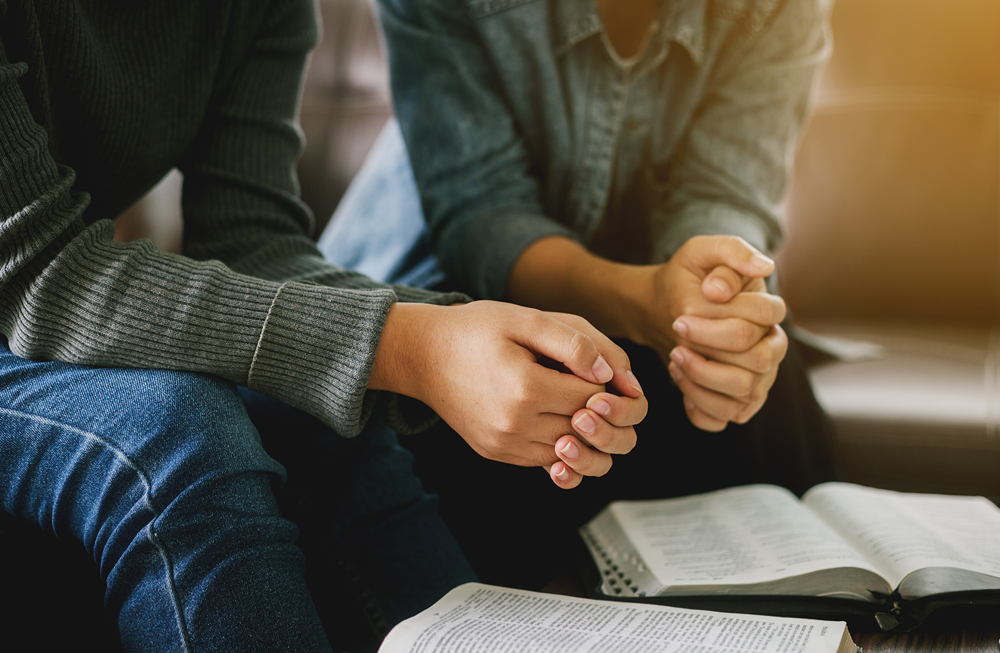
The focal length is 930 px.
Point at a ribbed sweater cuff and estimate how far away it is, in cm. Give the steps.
Location: (321, 352)
Opposite edges: (315, 414), (329, 288)
Size in the image = sqrt((329 - 315)^2 + (414 - 288)^2) = 127 px
True size ≈ 8.5 cm
Depth = focal length * true size / size in the image = 930 * 8.5 / 127 = 62.2 cm
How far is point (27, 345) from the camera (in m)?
0.617
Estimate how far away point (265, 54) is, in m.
0.836
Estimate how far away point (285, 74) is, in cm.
85.1
